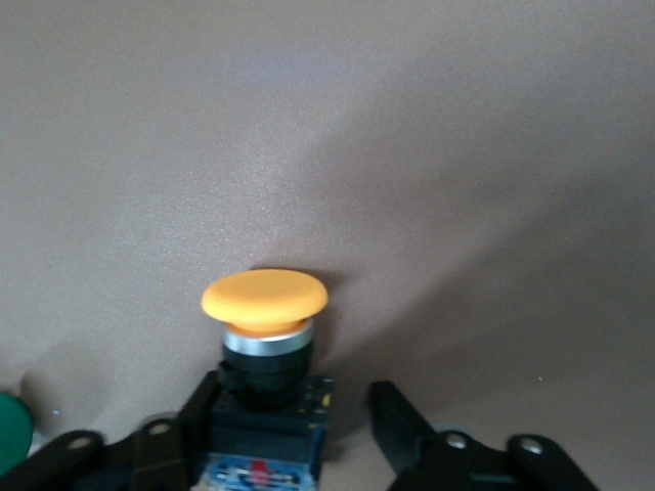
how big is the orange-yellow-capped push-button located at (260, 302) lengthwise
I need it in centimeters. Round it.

approx. 4 cm

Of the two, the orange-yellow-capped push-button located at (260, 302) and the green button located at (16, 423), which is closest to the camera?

the orange-yellow-capped push-button

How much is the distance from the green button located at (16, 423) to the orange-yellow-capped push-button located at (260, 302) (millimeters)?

approx. 128 mm

